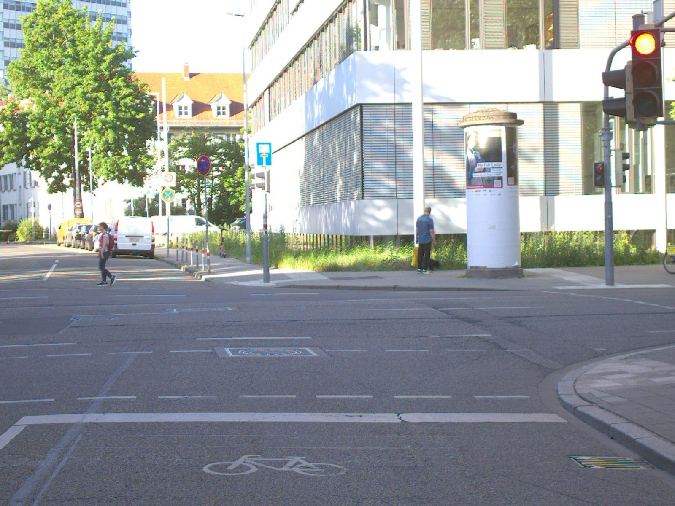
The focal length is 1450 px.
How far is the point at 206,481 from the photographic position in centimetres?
876

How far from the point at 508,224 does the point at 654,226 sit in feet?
44.3

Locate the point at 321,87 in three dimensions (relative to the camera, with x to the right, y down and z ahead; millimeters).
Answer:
(-695, -7107, 62281)

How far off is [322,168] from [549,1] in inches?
542

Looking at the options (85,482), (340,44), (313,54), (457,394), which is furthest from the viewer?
(313,54)

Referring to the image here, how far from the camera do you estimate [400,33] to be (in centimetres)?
4799

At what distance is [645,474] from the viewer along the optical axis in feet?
30.5

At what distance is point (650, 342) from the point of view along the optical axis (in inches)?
715

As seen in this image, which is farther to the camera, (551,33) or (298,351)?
(551,33)

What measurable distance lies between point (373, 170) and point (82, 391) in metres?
34.7

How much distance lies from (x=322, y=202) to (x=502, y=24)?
1692 cm

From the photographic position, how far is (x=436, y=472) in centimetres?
924

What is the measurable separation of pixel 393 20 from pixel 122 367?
38176 millimetres

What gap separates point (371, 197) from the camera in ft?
156

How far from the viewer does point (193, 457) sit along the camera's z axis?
9.54m

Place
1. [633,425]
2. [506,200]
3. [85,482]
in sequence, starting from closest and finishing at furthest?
[85,482], [633,425], [506,200]

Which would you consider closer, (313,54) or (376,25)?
(376,25)

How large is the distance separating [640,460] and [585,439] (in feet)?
2.83

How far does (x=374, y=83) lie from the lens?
4689cm

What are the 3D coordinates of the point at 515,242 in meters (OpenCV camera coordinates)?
(4.46, -0.27, 36.19)

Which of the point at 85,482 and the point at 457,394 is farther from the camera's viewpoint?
the point at 457,394

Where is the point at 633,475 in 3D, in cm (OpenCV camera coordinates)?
(191, 142, 936)

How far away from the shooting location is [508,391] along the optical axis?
13470mm
